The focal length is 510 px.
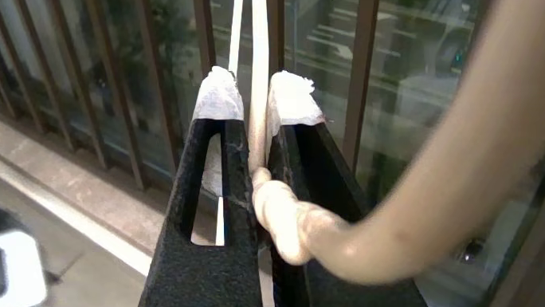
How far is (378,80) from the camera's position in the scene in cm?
74.0

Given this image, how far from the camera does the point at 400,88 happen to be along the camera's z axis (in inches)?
28.84

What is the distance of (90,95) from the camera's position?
123.1 cm

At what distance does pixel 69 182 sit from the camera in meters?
1.490

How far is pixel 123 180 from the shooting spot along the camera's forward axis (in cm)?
140.6

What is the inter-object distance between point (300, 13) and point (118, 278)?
1.011 metres

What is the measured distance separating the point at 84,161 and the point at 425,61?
3.621 feet

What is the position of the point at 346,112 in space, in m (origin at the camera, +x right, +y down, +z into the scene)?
(0.109, -0.064, 0.798)

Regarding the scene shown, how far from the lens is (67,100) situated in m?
1.336

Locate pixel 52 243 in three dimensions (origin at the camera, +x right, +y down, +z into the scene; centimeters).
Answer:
(-66.3, 27.3, 152.0)

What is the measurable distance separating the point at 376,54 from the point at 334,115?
0.459 feet

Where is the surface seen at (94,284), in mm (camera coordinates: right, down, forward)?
(-498, 364, 1427)

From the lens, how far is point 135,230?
1346 mm

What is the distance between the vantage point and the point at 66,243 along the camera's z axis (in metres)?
1.527

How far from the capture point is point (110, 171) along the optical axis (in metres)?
1.425

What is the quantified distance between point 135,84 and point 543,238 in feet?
2.589
